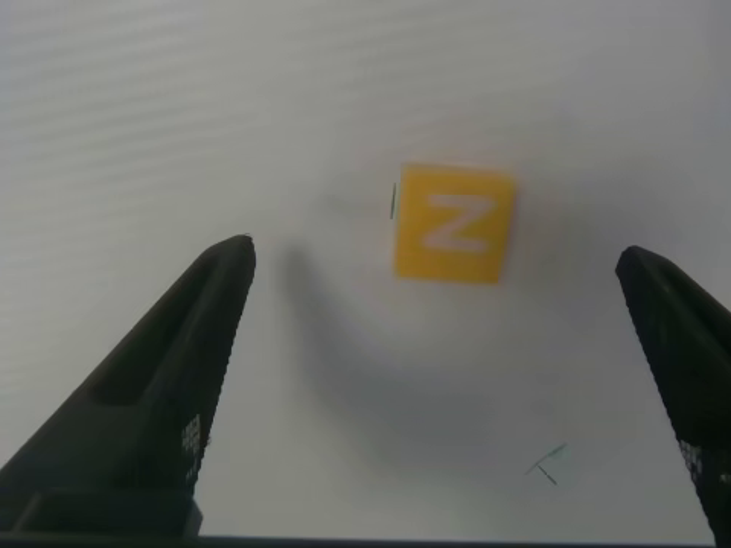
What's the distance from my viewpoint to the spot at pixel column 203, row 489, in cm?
18.0 centimeters
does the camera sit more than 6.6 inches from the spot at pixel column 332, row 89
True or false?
False
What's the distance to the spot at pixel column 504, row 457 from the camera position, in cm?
17.2 centimeters
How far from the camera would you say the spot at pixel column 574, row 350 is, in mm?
157 millimeters
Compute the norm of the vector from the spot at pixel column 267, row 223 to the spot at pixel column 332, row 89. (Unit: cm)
4.2 centimeters
